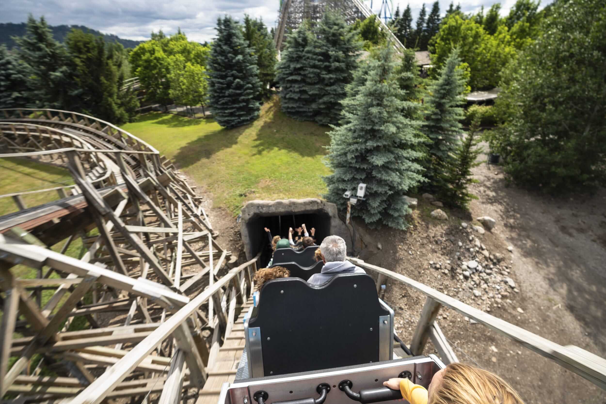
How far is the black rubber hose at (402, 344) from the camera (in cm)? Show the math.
Opposite edges: (393, 333), (413, 355)
Actual size ≈ 33.7 cm
Size in the image = sqrt((413 - 393)^2 + (355 - 333)^2) = 30 px
Focal length ≈ 250 px
Distance from the camera = focal length * actual size / size in the image = 250 * 33.7 / 30 = 280.8 cm
